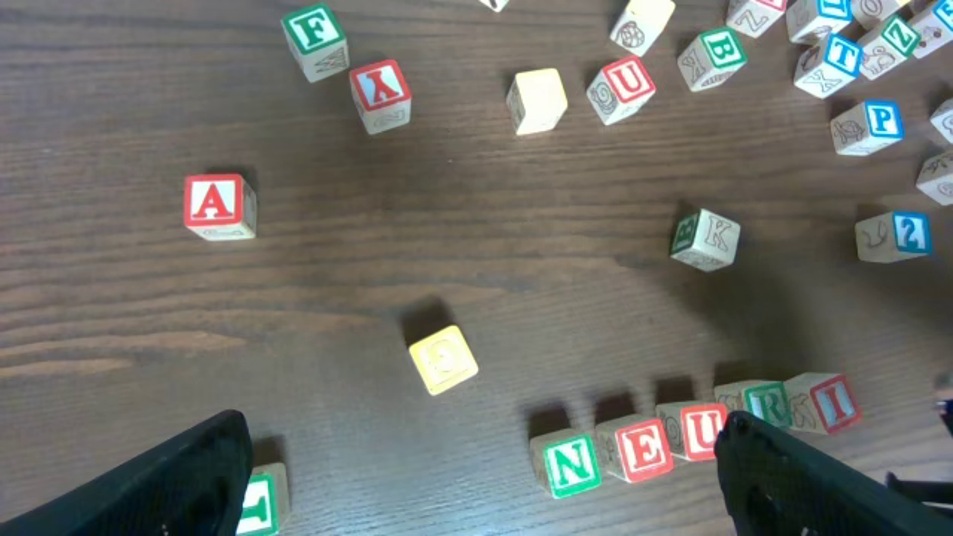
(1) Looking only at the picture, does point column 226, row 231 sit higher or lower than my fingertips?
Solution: higher
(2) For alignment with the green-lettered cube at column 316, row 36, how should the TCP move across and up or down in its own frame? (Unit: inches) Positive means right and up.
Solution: -4.0, 2.8
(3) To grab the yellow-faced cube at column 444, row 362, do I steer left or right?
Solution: left
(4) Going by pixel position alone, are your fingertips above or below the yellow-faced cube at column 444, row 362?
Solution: below
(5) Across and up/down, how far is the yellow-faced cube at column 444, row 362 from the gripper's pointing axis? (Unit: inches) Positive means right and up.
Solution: -0.8, -3.7
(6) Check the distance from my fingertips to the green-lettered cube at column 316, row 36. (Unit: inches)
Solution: 11.3
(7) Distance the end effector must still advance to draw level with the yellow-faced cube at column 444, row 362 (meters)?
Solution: 0.148
